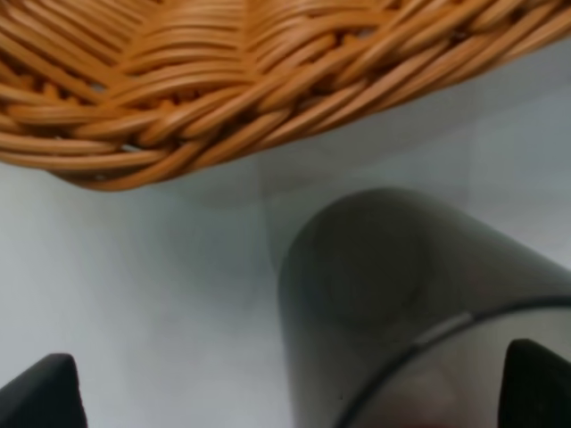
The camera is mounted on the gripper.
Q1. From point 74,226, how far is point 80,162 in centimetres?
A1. About 8.2 centimeters apart.

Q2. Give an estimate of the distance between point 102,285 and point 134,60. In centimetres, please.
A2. Approximately 8.9 centimeters.

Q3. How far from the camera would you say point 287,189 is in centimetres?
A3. I'd say 16.5 centimeters.

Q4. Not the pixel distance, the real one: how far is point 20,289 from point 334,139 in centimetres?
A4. 10.6 centimeters

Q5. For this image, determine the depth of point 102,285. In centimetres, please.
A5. Roughly 16.8 centimeters.

